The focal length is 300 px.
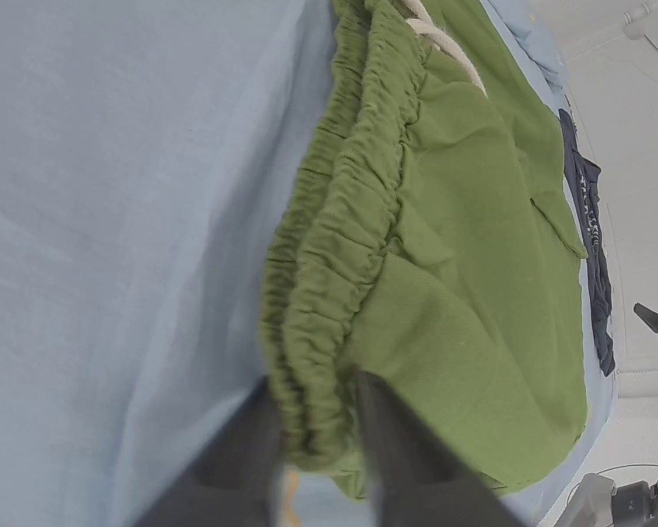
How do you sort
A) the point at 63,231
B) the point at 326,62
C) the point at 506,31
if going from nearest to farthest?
the point at 63,231
the point at 326,62
the point at 506,31

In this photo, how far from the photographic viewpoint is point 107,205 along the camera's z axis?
68 mm

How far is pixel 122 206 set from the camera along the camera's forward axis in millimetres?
70

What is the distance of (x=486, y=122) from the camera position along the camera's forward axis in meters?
0.115

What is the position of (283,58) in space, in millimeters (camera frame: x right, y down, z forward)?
(-19, -83, 105)

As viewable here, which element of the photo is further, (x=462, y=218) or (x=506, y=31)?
(x=506, y=31)

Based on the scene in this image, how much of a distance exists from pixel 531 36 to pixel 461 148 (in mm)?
800

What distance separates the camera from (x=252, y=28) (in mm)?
99

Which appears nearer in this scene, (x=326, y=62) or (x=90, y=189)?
(x=90, y=189)

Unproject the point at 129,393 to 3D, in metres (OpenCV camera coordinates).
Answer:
(-0.050, 0.035, 0.067)

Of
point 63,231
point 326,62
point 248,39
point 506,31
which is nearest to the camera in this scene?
point 63,231

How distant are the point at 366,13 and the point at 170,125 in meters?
0.102

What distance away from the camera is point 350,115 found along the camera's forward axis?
0.330 ft

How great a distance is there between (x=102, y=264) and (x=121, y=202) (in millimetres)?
17

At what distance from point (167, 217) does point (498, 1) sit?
2.639 ft

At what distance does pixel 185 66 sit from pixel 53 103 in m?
0.045

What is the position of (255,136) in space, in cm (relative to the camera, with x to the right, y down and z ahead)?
(-2.5, -4.3, 9.6)

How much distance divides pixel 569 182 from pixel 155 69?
2.213 ft

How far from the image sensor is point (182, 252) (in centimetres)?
7.9

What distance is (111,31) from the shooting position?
0.219ft

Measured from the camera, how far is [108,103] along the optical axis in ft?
0.223

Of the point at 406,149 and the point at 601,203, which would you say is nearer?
the point at 406,149

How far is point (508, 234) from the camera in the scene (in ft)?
0.436
